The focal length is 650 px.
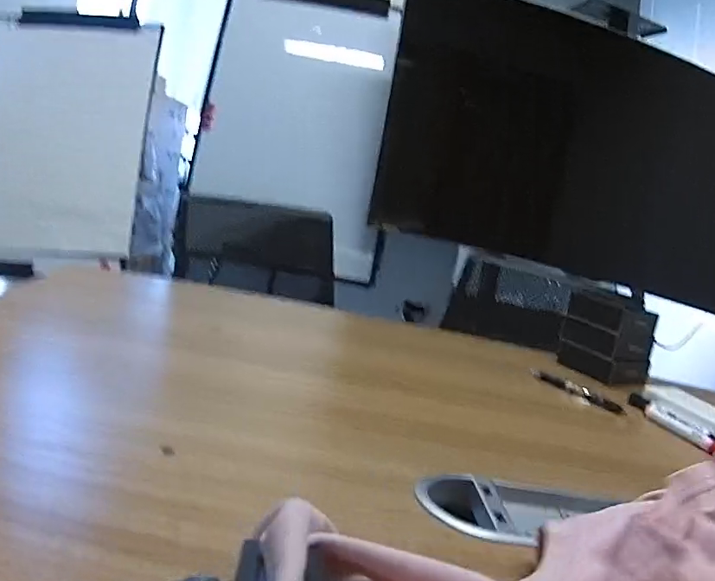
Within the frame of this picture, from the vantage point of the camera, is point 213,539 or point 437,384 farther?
point 437,384

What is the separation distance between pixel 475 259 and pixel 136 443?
1335 mm

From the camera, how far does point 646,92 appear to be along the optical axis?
1.53 meters

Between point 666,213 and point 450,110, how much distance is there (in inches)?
24.84

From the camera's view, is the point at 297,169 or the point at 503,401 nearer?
the point at 503,401

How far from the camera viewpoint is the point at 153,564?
245 mm

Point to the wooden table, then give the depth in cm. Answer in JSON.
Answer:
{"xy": [25, 442], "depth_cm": 32.4}

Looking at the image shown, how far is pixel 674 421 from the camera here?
0.63 metres

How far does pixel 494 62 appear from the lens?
4.945ft

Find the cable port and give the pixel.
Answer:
[492,515]

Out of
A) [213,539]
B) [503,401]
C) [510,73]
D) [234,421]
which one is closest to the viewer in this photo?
[213,539]

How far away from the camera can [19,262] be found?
1.37m

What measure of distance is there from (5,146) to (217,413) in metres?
1.32

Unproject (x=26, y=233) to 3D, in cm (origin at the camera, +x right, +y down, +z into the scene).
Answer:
(-77.7, -15.9, 138.7)

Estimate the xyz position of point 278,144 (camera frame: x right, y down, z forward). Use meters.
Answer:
(-0.192, -0.373, 1.600)

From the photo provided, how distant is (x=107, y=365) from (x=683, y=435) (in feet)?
1.87

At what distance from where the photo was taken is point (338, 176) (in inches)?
63.45

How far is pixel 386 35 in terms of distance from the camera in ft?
5.37

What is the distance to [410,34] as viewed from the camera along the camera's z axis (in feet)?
4.87
